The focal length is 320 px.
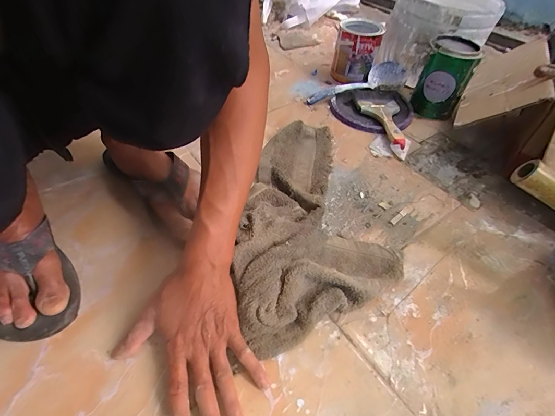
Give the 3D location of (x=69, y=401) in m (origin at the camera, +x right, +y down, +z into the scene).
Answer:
(-0.214, 0.199, 0.330)

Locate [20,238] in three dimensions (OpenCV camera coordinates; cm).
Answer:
(-31.2, 3.7, 38.8)

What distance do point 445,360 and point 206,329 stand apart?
28.1cm

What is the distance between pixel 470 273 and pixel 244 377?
0.343 m

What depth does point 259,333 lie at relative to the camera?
1.205 feet

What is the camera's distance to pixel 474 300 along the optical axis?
17.04 inches

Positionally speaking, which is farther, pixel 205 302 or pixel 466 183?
pixel 466 183

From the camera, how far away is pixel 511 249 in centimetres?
49.5

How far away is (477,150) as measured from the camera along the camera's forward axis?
2.202 ft

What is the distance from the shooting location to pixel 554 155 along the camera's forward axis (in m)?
0.504

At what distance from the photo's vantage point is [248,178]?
0.368 m

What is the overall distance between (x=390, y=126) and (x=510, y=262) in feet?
1.069

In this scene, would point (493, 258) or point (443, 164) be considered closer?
point (493, 258)

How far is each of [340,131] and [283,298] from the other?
41.2cm

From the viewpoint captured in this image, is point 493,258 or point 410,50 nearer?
point 493,258

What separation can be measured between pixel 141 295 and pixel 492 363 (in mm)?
437

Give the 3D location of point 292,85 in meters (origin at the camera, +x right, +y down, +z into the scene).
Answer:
(0.037, -0.305, 0.794)

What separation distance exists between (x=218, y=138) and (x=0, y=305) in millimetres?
311

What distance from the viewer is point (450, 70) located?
0.650 metres

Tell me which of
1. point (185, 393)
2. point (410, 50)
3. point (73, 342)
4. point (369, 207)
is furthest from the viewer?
point (410, 50)

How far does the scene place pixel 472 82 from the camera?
2.326 feet

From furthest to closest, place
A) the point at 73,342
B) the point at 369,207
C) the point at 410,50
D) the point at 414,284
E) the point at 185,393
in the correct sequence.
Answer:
the point at 410,50 > the point at 369,207 > the point at 414,284 > the point at 73,342 > the point at 185,393

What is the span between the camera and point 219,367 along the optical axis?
1.120 ft
